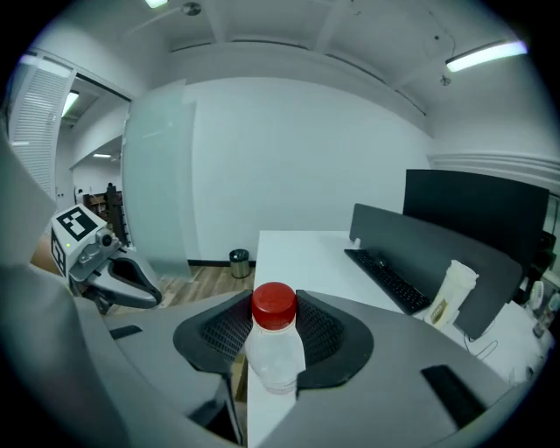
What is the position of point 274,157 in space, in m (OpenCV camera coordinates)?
(-0.054, -0.764, 1.386)

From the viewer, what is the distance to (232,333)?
0.245 ft

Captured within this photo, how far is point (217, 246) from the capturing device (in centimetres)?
162.0

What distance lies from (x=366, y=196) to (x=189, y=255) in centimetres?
257.5

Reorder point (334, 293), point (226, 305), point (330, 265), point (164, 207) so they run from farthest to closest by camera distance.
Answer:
1. point (164, 207)
2. point (330, 265)
3. point (334, 293)
4. point (226, 305)

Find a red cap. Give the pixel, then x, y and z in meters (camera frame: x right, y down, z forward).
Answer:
(273, 306), at (-0.004, 0.063, 0.092)

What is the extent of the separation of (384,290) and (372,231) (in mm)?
310

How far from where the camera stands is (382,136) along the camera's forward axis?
4.547 ft

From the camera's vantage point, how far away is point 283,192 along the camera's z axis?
59.15 inches

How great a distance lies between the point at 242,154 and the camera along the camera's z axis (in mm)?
1351

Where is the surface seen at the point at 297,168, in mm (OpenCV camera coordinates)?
(206, -650, 1439)

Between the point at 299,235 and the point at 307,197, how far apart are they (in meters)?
0.801

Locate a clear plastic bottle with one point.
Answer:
[275,350]

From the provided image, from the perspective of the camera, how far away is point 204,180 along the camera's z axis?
4.560ft

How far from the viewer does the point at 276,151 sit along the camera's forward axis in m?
1.372

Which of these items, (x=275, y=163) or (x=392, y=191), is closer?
(x=275, y=163)

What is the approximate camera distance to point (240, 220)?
155.4 cm

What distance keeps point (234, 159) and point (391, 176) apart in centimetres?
218.7

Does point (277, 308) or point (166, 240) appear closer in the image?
point (277, 308)
